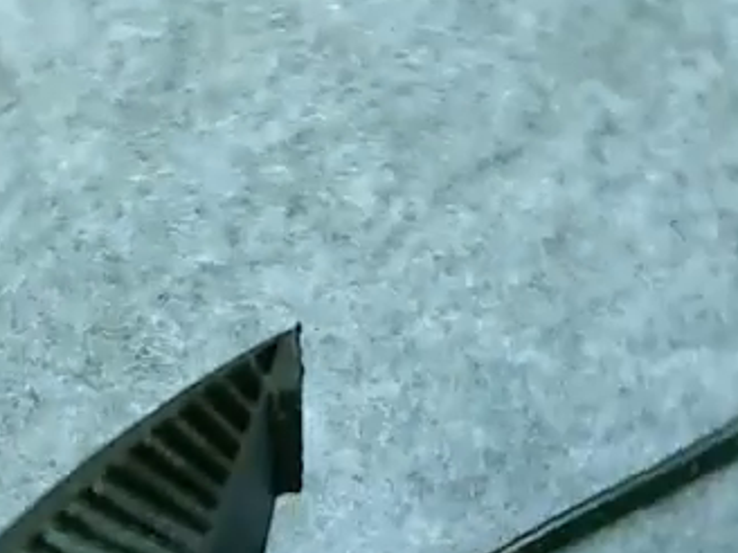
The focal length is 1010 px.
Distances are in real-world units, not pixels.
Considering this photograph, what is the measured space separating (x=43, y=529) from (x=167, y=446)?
17 millimetres

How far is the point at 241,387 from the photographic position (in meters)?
0.12

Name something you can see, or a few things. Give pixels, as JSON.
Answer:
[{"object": "black cord", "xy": [628, 488]}]

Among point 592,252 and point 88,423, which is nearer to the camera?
point 592,252

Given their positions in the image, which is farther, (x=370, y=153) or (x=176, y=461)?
(x=370, y=153)

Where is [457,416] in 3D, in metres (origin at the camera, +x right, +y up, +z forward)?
(0.015, -0.023, 0.171)

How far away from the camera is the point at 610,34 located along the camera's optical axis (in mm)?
146

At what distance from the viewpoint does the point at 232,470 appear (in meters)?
0.10

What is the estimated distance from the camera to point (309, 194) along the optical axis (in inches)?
6.49

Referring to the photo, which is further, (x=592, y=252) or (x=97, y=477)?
(x=592, y=252)

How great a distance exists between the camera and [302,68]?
0.519 ft

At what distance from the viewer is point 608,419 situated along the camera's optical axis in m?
0.17

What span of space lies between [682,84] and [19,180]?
0.367 feet

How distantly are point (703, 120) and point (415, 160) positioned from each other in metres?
0.04

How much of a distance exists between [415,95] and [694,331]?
56 millimetres

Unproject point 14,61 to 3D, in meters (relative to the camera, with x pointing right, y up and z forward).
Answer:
(-0.060, 0.036, 0.170)

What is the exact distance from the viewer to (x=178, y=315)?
178 millimetres

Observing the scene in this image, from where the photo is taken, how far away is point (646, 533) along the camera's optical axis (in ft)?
0.56
